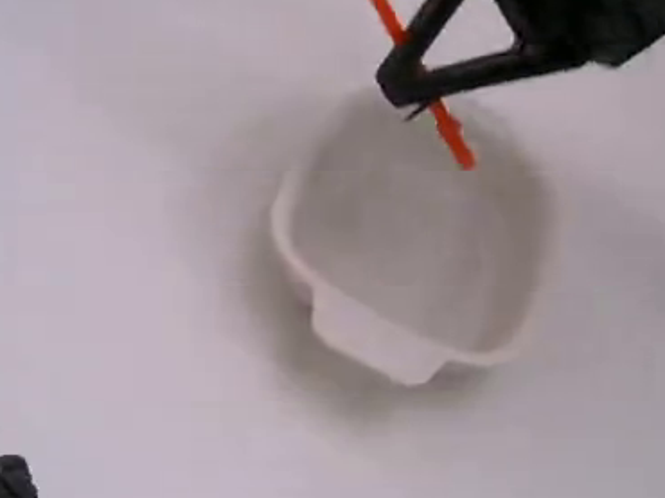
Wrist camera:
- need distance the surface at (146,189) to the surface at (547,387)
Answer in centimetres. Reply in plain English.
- Straight line: 23.5 centimetres.
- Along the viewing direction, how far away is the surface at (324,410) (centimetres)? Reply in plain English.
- The camera is 31.6 centimetres from the surface at (324,410).
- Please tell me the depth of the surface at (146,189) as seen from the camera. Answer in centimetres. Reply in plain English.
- About 37.1 centimetres from the camera.
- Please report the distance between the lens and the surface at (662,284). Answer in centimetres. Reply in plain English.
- About 46.3 centimetres from the camera.
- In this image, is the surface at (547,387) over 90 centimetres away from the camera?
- nope
